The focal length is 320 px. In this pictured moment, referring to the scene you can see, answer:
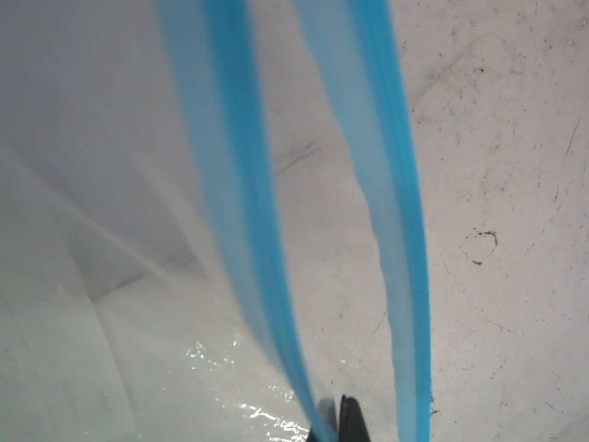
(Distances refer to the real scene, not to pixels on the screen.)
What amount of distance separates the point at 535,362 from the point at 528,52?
17.6cm

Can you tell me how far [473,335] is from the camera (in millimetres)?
175

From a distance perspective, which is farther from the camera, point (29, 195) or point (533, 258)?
point (533, 258)

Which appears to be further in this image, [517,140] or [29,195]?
[517,140]

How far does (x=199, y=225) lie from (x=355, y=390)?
11.5cm

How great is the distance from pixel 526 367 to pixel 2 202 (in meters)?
0.28

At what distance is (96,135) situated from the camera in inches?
5.73

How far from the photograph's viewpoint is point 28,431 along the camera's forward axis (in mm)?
153

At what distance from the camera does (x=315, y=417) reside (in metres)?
0.17

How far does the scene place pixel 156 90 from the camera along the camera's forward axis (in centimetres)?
14.7

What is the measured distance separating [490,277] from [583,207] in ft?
0.25

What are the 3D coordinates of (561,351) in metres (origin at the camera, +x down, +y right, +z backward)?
(0.080, 0.176, -0.184)

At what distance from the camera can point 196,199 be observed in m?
0.15

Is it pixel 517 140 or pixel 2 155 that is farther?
pixel 517 140

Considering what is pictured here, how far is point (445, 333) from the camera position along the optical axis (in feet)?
0.57

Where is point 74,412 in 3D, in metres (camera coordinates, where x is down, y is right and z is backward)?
(0.080, -0.096, -0.154)

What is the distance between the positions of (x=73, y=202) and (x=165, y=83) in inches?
2.34

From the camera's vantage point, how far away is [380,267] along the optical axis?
0.17 meters

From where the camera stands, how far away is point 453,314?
172mm

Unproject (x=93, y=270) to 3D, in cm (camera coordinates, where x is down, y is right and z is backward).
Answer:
(2.0, -8.4, -15.0)

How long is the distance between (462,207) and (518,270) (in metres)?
0.06
